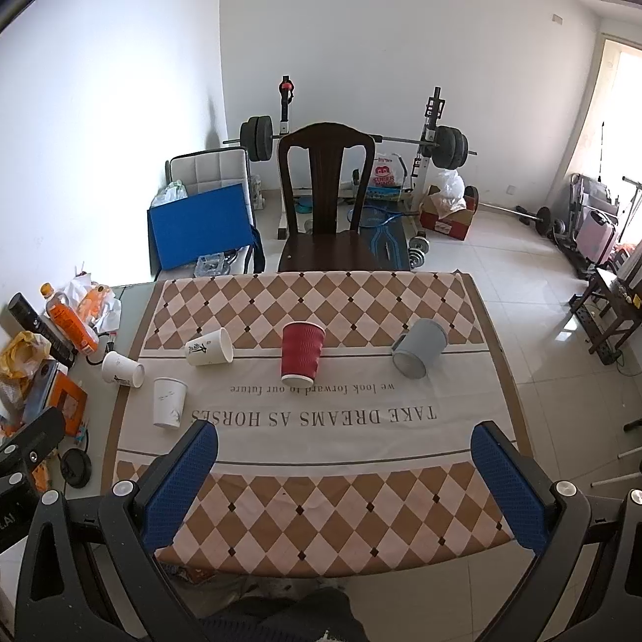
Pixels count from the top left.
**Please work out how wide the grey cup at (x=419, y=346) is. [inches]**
3.3

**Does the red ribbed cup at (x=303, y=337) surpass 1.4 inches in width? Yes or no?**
Yes

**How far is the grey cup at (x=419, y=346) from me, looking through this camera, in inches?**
22.7

